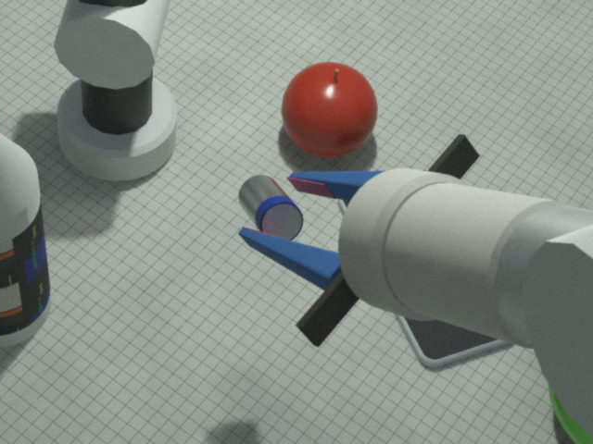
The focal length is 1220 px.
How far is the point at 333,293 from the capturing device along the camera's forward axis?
1.963ft

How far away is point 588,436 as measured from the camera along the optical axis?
2.688ft

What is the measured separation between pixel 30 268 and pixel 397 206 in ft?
0.971

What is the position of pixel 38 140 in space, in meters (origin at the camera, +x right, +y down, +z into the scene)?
(-0.195, -0.062, 0.926)

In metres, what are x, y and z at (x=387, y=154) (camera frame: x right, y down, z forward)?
(0.071, -0.052, 0.953)

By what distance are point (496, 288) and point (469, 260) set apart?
0.74 inches

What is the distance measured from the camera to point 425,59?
3.340 ft

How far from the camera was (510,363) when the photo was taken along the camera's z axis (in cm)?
85.3

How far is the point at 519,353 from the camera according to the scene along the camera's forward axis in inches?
33.82

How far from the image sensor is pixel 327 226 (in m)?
0.907

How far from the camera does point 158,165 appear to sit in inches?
36.01

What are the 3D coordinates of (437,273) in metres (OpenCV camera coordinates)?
(0.061, 0.022, 0.531)

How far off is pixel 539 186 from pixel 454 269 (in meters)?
0.450

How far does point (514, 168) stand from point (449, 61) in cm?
11.9

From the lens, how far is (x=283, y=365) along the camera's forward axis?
834 mm

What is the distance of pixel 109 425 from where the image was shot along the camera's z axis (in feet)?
2.608
